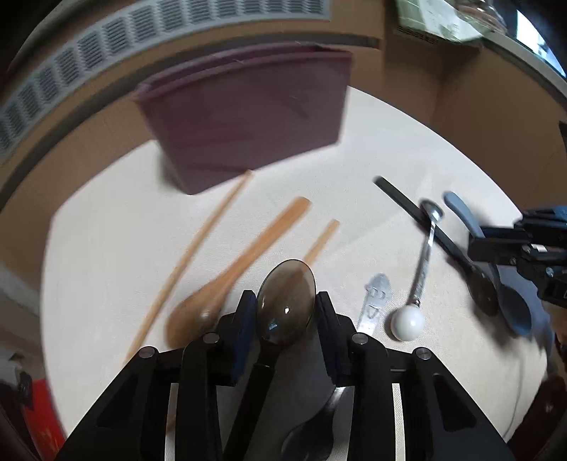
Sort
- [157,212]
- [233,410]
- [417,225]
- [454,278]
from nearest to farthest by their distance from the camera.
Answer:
[233,410]
[454,278]
[417,225]
[157,212]

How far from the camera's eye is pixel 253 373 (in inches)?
4.25

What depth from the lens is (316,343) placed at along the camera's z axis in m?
0.118

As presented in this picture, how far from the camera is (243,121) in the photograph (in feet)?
0.502

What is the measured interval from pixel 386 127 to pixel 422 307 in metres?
0.241

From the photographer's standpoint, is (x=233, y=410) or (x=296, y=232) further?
(x=296, y=232)

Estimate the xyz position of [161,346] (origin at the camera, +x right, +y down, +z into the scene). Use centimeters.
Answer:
(-8.3, 7.2, 11.7)

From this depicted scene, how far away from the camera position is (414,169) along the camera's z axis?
0.199 meters

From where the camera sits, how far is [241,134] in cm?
16.2

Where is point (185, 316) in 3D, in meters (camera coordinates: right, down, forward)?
(-0.063, 0.049, 0.123)

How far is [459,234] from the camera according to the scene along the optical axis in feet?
0.500

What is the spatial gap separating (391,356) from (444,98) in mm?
896

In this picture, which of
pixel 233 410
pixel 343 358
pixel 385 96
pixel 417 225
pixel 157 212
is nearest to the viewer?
pixel 343 358

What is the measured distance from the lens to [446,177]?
0.194 meters

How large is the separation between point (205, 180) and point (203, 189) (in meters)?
0.011

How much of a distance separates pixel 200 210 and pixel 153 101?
102 millimetres

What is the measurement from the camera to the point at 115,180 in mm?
220

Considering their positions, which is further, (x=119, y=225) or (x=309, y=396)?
(x=119, y=225)

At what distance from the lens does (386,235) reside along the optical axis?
0.157 m

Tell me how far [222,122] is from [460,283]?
0.224 m

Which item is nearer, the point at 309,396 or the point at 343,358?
the point at 343,358

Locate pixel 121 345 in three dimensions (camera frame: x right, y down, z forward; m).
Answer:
(-0.122, 0.079, 0.115)

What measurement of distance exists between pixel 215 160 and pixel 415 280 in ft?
0.604
